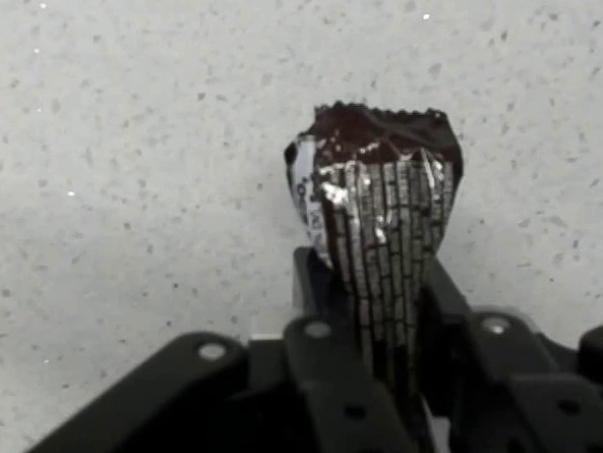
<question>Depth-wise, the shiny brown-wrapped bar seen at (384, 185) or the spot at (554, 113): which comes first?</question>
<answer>The shiny brown-wrapped bar seen at (384, 185), it seems.</answer>
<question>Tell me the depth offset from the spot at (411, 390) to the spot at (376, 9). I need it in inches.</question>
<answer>2.4 inches more distance.</answer>
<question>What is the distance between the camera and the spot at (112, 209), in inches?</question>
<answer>About 8.9 inches from the camera.</answer>
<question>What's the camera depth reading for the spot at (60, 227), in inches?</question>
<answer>I'd estimate 8.9 inches.</answer>
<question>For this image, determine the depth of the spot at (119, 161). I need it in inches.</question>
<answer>Its depth is about 8.7 inches.</answer>
